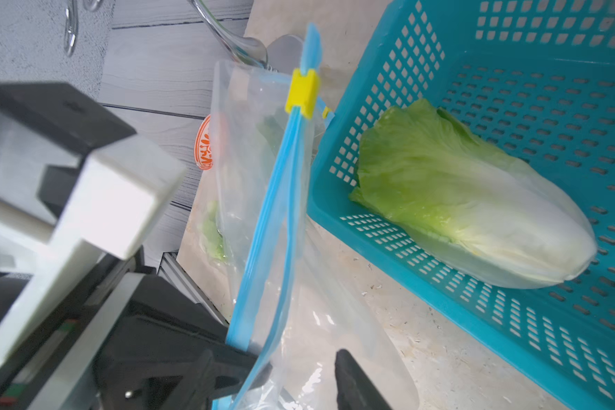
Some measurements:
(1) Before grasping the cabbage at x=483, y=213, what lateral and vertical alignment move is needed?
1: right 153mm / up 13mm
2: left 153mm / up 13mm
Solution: 1
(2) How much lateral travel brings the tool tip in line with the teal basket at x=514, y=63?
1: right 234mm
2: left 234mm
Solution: 1
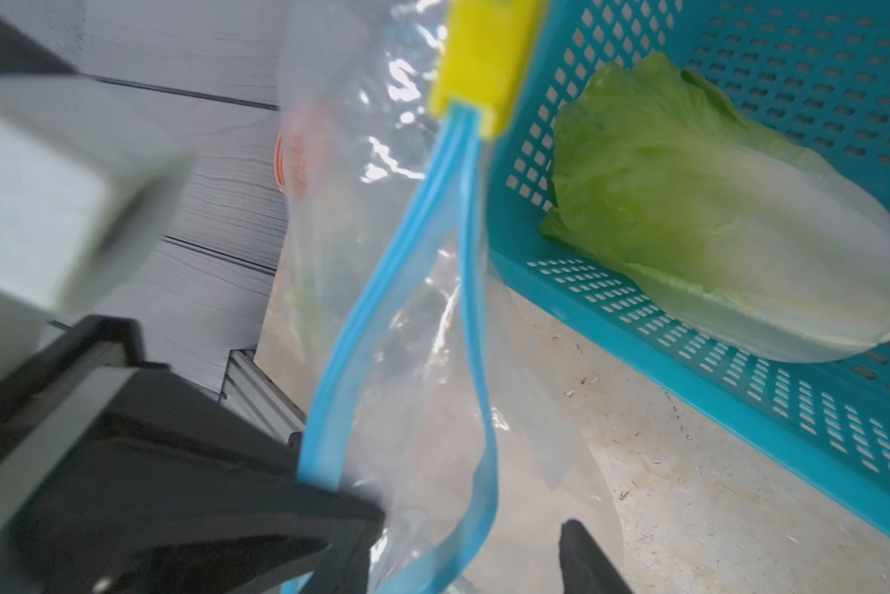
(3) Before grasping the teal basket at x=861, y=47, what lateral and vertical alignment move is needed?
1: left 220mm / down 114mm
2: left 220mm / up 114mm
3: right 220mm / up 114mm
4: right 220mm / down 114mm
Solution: 3
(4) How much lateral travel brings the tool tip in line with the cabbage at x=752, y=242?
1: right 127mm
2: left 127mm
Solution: 1
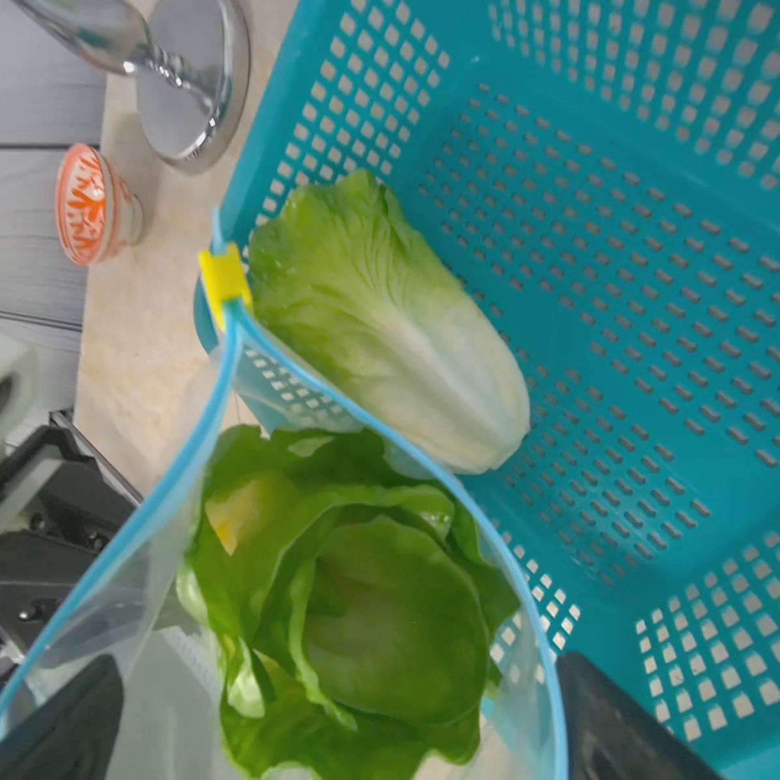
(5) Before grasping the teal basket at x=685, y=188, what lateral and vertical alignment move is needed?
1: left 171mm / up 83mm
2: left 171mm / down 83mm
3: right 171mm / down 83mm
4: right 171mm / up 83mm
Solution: 4
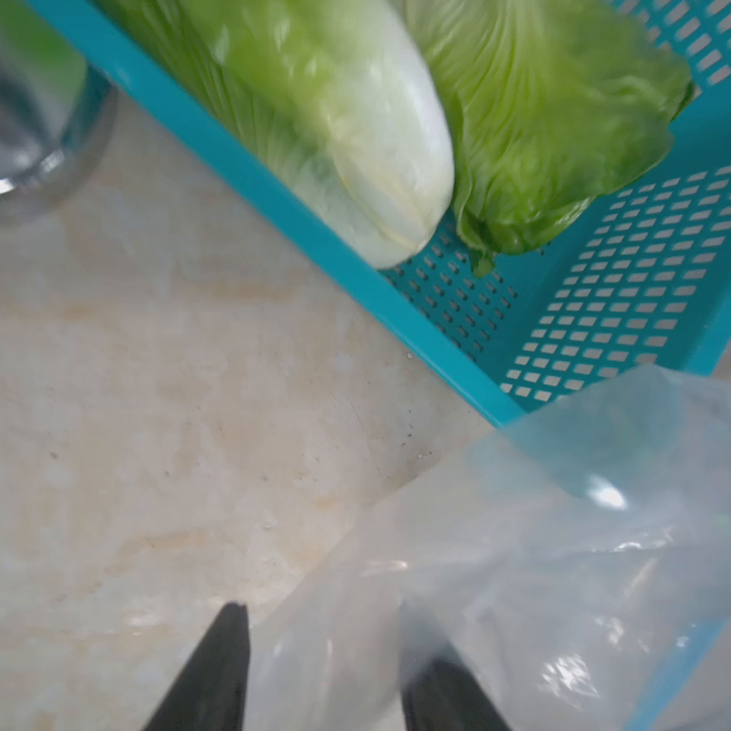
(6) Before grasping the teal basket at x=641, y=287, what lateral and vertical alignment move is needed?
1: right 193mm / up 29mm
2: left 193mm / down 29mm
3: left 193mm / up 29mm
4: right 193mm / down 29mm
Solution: 1
